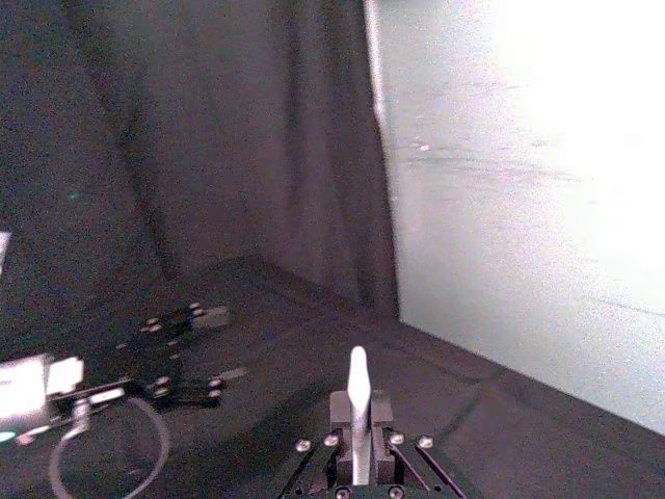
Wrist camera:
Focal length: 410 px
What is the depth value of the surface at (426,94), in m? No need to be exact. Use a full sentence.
The distance between the lens and the surface at (426,94) is 0.77 m.
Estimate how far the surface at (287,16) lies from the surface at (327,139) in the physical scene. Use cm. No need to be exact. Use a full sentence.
The segment joining the surface at (327,139) and the surface at (287,16) has a length of 24 cm.
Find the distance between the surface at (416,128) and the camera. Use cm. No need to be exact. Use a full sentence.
The surface at (416,128) sits 82 cm from the camera.
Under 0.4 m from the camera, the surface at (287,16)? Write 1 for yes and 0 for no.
0
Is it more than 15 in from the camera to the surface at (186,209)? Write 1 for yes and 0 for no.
1
